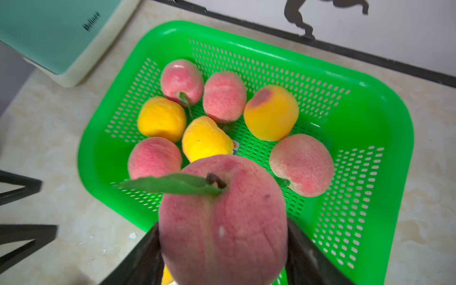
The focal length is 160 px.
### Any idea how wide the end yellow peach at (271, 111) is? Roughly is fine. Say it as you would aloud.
seven centimetres

